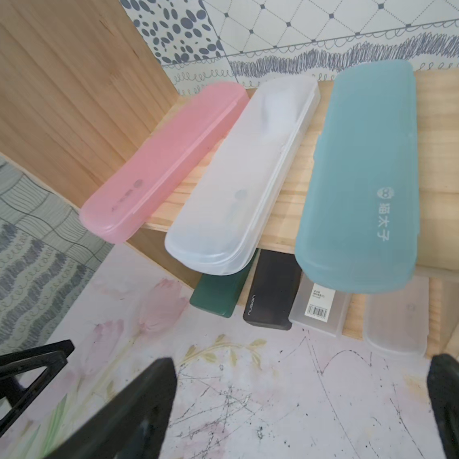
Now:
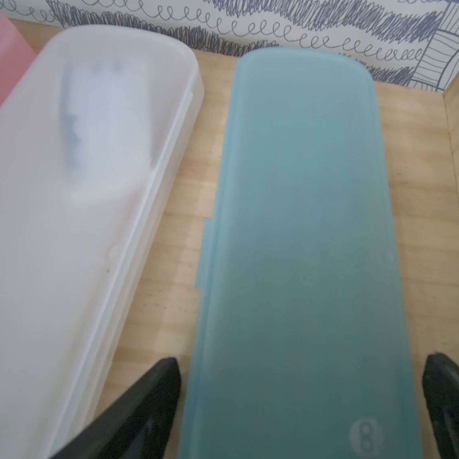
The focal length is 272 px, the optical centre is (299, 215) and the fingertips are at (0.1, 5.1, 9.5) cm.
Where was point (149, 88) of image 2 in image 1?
[295, 95]
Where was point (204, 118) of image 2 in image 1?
[320, 108]
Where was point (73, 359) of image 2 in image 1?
[266, 182]
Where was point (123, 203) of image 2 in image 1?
[284, 138]
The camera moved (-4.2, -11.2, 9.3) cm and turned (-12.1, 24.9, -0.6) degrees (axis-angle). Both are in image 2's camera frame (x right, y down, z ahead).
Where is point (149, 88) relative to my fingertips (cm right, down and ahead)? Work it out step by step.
In image 1: (295, 95)
Lens distortion: small, but non-square pixels can throw off triangulation
Depth by eye ≈ 12.6 cm
Right of the camera ≈ -7.0 cm
Down from the camera ≈ -5.5 cm
From the fingertips = (right, down, depth) − fingertips = (-7.0, -5.5, 12.6) − (0.1, 5.1, 9.5) = (-7.1, -10.6, 3.1) cm
Between the fingers? no
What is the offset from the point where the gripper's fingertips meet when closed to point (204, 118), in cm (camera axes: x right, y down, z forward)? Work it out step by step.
In image 1: (320, 108)
Lens distortion: small, but non-square pixels can throw off triangulation
Depth by eye ≈ 14.5 cm
Right of the camera ≈ -5.0 cm
Down from the camera ≈ -4.8 cm
From the fingertips = (right, down, depth) − fingertips = (-5.0, -4.8, 14.5) − (0.1, 5.1, 9.5) = (-5.1, -9.9, 5.0) cm
Between the fingers? no
